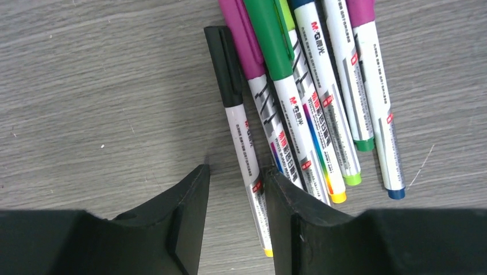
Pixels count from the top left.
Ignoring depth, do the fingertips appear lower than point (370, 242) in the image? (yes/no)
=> no
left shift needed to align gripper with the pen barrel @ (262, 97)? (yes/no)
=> no
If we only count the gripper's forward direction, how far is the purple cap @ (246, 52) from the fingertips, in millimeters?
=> 26
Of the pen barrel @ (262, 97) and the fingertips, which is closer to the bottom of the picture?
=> the fingertips
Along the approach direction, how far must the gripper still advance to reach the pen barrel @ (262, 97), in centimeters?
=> 1.6
